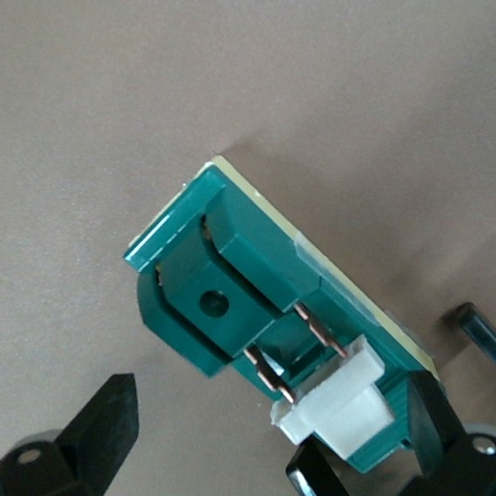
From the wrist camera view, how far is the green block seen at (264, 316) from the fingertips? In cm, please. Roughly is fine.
4 cm from the fingertips.

